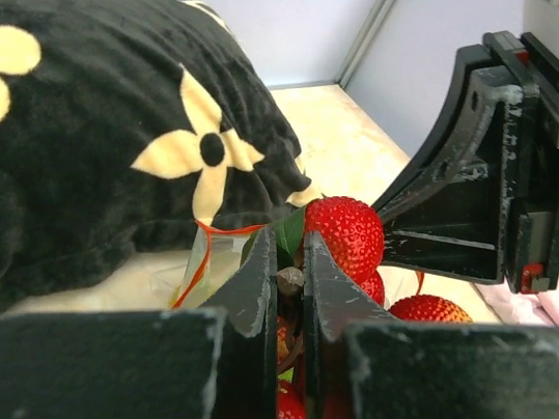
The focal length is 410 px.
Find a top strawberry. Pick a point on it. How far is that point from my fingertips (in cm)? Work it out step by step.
Where the fingertips would meet: pixel (294, 240), depth ~ 14.9 cm
Top strawberry: pixel (350, 226), depth ~ 14.9 cm
Ahead = object depth - fingertip depth = 14.9 - 14.9 = 0.0 cm
Right of the fingertips ~ 2.0 cm
Down from the fingertips ~ -0.5 cm
Total distance = sqrt(ahead**2 + right**2 + down**2) = sqrt(0.0**2 + 2.0**2 + (-0.5)**2) = 2.1 cm
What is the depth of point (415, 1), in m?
0.814
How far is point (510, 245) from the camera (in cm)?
17.1
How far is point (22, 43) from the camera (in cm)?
31.3
